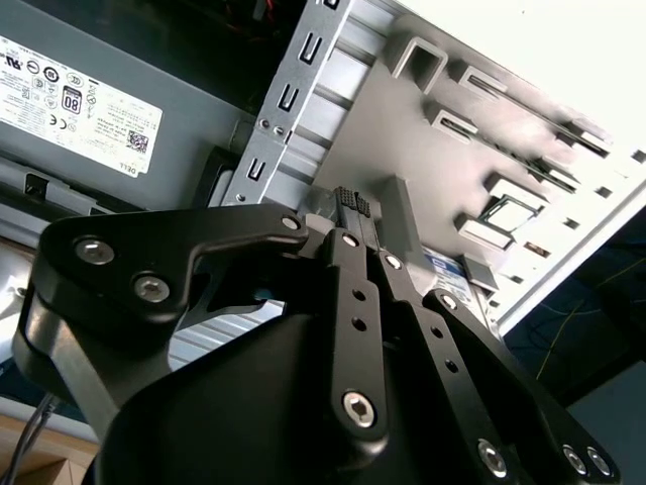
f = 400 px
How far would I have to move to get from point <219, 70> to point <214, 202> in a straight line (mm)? 77
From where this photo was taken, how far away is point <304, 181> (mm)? 382
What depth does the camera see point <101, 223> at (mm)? 82
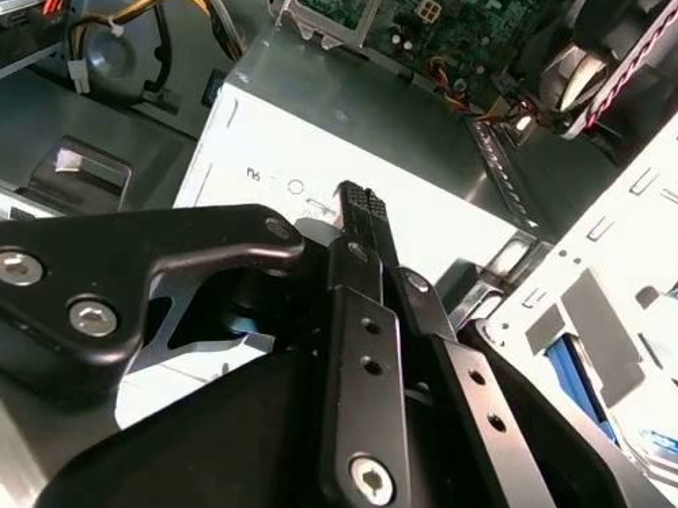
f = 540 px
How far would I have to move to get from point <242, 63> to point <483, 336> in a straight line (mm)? 152
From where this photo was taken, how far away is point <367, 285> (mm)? 114
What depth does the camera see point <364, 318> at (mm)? 96
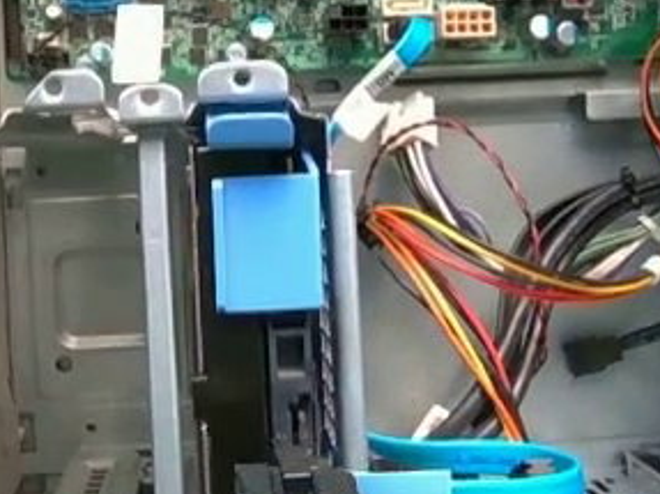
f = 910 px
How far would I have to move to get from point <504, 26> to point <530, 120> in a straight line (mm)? 37
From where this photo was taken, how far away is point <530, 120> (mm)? 336
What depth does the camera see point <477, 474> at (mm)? 230
